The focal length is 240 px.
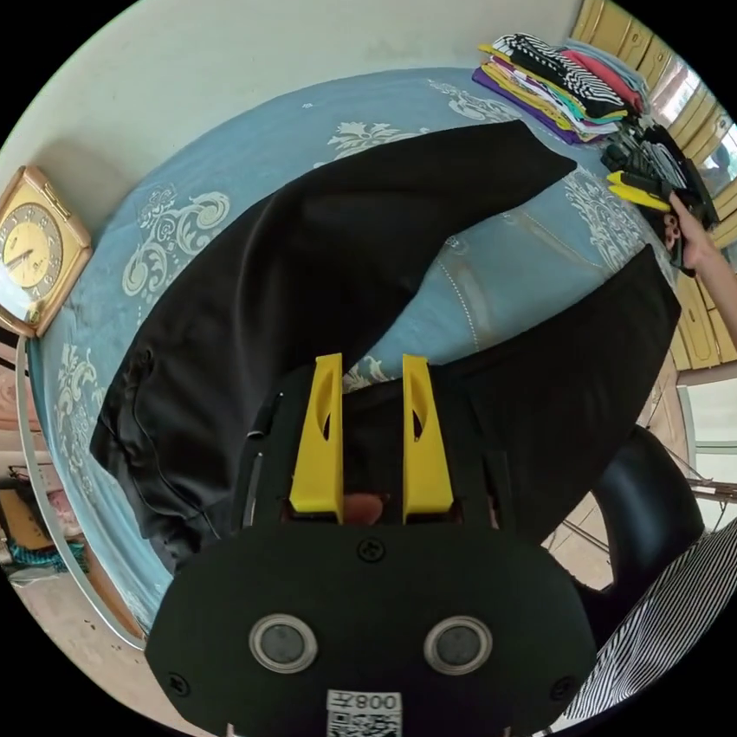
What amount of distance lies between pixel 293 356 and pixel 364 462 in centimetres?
12.1

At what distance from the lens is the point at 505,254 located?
0.255 meters

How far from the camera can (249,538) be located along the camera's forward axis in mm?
48

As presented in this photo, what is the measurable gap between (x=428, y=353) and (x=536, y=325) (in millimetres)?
134

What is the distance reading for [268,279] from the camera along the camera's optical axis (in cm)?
24.0

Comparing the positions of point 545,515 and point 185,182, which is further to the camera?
point 185,182

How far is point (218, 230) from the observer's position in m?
0.266

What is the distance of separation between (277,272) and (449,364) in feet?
0.674

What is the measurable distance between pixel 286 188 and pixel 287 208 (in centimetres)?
3.8

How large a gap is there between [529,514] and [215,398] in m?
0.364

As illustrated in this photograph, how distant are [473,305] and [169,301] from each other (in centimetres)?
37.4

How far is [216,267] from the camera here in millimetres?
250

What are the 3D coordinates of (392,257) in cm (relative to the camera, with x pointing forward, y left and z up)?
(24.7, -2.6, 12.0)

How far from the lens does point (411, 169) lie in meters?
0.266

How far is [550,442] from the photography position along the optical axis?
0.705 feet

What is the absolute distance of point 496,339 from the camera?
0.786 feet

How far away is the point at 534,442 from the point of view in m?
0.216

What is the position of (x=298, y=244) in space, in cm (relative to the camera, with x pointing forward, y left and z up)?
(24.8, 7.9, 13.9)

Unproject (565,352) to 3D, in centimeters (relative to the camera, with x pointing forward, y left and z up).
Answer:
(22.7, -22.9, 1.8)
